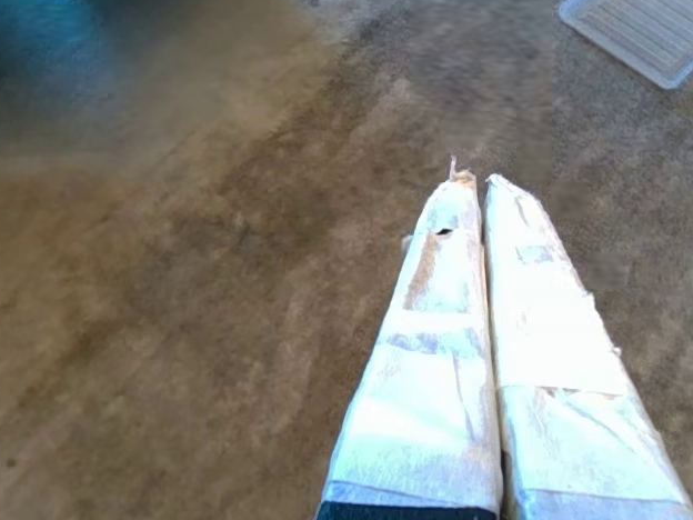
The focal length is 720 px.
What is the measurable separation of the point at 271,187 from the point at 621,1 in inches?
20.67

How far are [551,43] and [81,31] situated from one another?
59.7 centimetres

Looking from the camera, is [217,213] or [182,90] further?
[182,90]

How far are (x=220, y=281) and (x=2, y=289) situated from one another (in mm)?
227

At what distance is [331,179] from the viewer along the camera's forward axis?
821mm

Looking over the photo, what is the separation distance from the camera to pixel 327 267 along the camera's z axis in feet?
2.551

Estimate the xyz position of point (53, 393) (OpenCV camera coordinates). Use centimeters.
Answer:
(-28.6, 13.2, 73.7)

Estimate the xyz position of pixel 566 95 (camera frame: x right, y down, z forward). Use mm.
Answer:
(270, -202, 854)

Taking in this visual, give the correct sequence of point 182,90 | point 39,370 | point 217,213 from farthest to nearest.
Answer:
point 182,90
point 217,213
point 39,370

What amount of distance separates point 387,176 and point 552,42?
0.289 m

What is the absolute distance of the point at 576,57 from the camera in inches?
34.56

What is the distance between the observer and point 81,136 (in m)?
0.864

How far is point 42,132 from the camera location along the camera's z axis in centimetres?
86.8

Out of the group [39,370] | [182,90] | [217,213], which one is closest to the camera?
[39,370]

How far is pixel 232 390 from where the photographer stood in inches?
28.67

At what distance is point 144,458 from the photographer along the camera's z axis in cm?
70.6

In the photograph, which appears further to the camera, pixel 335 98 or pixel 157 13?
pixel 157 13

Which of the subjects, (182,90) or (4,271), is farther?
(182,90)

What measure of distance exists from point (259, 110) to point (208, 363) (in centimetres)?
31.2

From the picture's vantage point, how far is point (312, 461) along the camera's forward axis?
0.694 meters

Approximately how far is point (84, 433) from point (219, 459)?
0.439 ft

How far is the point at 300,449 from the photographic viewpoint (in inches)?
27.60

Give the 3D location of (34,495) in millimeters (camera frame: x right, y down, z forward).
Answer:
(-288, 219, 699)
